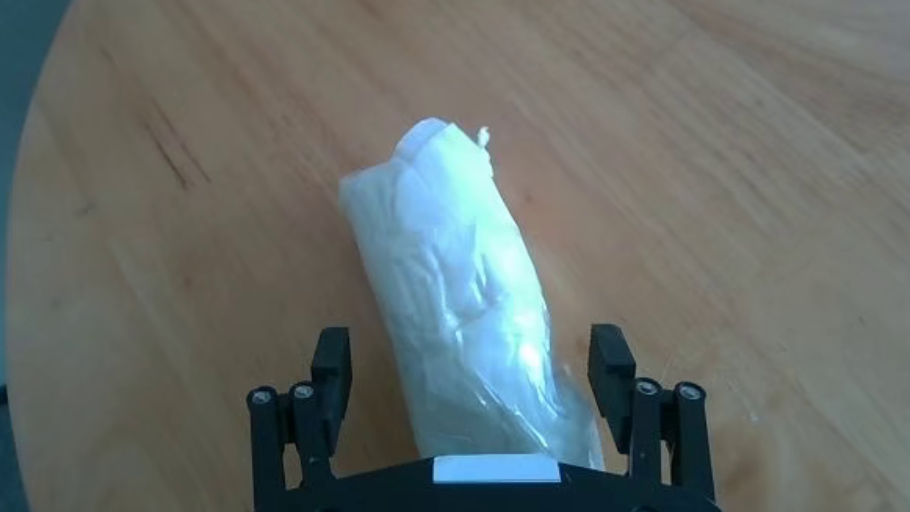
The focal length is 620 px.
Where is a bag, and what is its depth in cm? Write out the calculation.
Location: (462, 292)
Edges: (390, 339), (540, 284)
Span in the image = √((540 - 390)² + (339 - 284)²) = 160 px
Real span ≈ 4.2 cm
Distance = focal length · real span / span in the image = 620 · 4.2 / 160 = 16.3 cm
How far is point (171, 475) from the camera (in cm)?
18.9
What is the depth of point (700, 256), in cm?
19.8
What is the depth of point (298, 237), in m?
0.22
